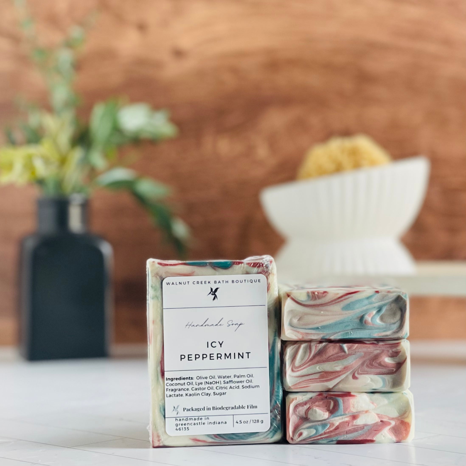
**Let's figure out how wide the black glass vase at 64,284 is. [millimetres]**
Looks like 80 mm.

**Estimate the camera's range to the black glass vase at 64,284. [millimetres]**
Looks like 865 mm.

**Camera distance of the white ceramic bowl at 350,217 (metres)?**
I'd say 0.850 m.

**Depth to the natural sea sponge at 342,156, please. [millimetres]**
It's about 864 mm away.

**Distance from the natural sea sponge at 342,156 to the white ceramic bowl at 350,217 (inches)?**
approx 2.2 in

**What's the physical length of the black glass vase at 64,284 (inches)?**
5.5 in or so.

